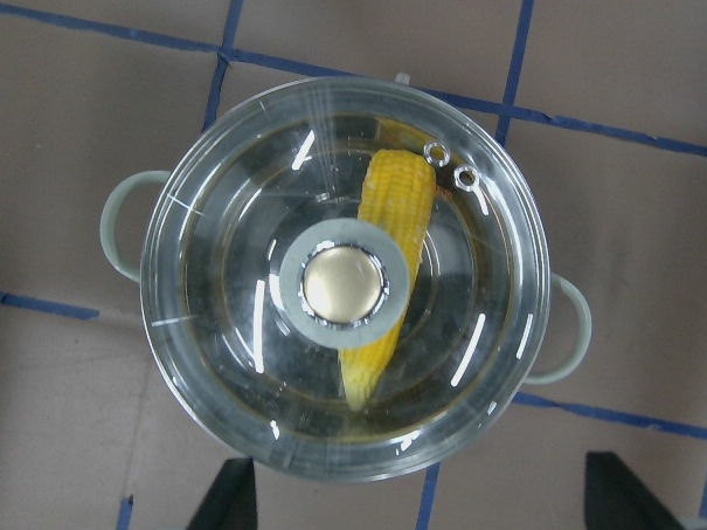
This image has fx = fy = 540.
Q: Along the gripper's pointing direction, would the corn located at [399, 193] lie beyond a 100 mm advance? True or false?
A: true
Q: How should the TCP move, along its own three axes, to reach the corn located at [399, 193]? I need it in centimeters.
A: Move 0.2 cm right, 8.6 cm up and 20.6 cm forward.
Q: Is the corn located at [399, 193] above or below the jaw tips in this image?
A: The corn located at [399, 193] appears above the jaw tips in the image.
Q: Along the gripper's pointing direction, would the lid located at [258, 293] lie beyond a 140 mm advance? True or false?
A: true
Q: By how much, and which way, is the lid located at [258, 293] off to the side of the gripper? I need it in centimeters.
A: It's 10.2 cm left.
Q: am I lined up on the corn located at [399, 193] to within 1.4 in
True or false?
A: false
